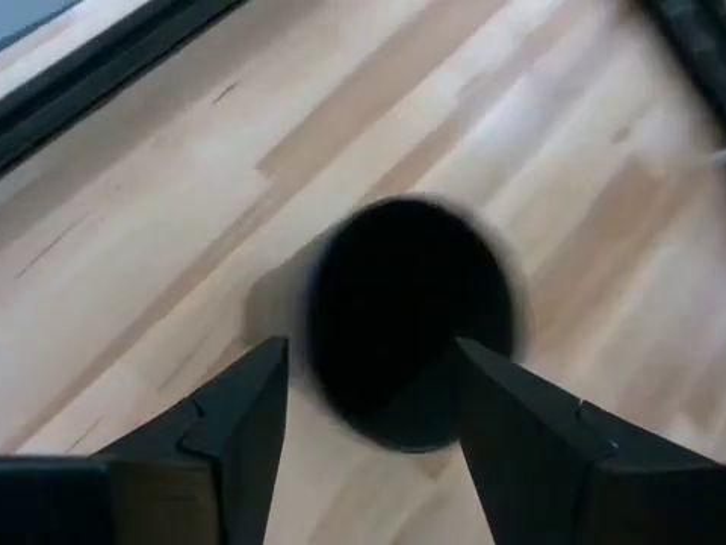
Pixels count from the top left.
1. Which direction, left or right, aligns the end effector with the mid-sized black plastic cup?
right
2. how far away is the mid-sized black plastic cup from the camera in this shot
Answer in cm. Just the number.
18.0
